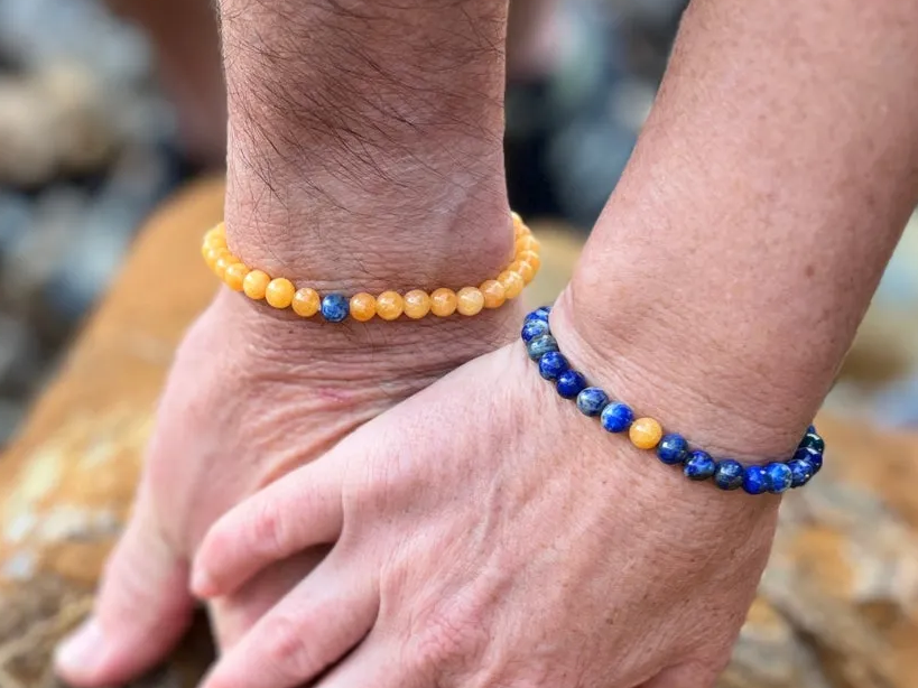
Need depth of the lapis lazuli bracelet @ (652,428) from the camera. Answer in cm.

42.6 cm, roughly.

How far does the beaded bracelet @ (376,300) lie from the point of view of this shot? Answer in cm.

Maybe 45.8 cm.

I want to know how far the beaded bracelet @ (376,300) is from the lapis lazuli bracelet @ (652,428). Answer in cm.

roughly 7.1 cm

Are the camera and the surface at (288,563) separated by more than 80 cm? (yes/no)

no

